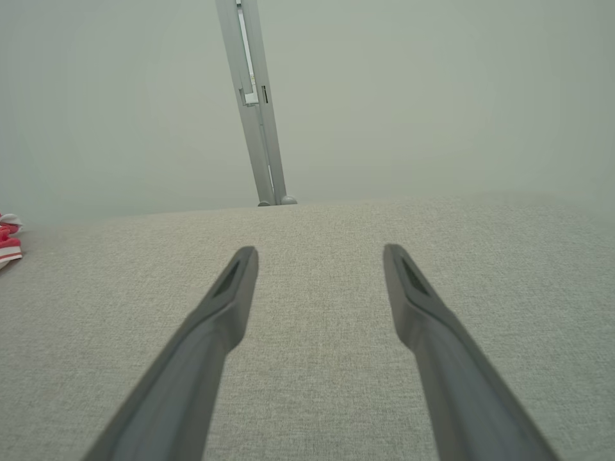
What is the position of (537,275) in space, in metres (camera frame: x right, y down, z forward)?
(0.212, 0.042, 0.286)

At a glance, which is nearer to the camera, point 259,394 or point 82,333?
point 259,394

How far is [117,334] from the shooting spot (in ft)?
0.88

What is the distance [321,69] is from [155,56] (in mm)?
347

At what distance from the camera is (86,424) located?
207 mm

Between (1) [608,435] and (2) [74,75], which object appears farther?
(2) [74,75]

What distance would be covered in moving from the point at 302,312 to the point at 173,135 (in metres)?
0.62

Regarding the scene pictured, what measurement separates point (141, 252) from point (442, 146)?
63.6 cm

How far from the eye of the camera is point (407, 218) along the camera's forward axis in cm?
39.8

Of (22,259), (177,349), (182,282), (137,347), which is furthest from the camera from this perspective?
(22,259)

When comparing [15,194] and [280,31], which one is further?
[15,194]

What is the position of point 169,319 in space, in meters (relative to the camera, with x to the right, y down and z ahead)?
(-0.122, 0.079, 0.277)

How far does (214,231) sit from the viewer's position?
0.41 metres

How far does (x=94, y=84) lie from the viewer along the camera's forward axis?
680mm

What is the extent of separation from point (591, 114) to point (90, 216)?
1236 millimetres

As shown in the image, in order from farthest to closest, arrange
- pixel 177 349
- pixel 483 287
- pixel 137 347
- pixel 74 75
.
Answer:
1. pixel 74 75
2. pixel 483 287
3. pixel 137 347
4. pixel 177 349

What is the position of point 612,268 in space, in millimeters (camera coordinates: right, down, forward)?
(290, 36, 288)

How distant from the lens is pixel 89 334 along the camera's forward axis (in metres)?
0.27

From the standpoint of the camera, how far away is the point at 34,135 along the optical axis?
751 millimetres

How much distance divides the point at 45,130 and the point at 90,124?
4.99 inches

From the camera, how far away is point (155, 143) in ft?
2.43

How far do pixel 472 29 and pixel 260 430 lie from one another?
72.8 centimetres

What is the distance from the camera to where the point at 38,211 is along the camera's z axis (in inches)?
34.10
